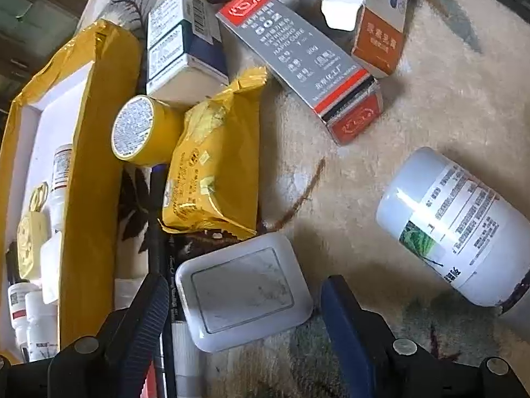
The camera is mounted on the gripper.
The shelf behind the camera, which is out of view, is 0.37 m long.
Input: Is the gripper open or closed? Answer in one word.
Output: Open
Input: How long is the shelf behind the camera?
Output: The shelf behind the camera is 0.37 m long.
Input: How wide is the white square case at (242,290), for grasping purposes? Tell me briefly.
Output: 48 millimetres wide.
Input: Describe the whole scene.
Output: Various small packages and containers lie on a beige patterned cloth. A yellow-sided box holding more small items is on the left, and two dark gripper fingers reach in from the bottom around a pale rounded case.
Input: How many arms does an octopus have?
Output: An octopus has eight arms.
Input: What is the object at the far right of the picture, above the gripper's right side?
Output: It is a white bottle with a printed label, lying on its side.
